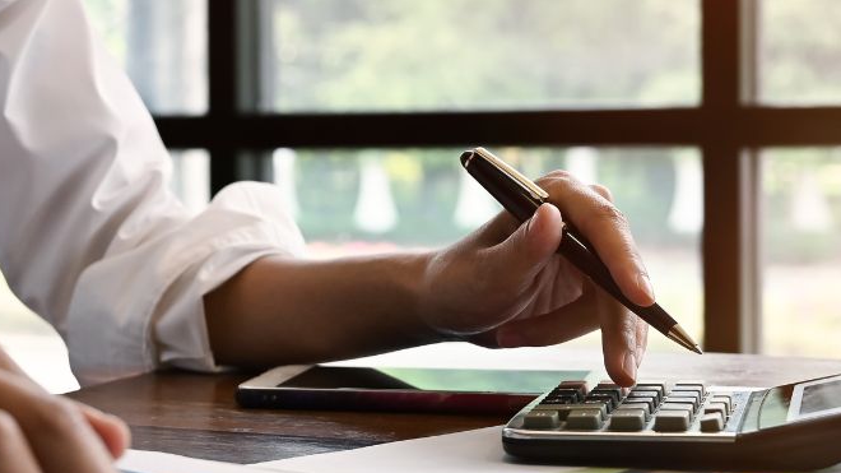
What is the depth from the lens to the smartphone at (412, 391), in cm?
91.2
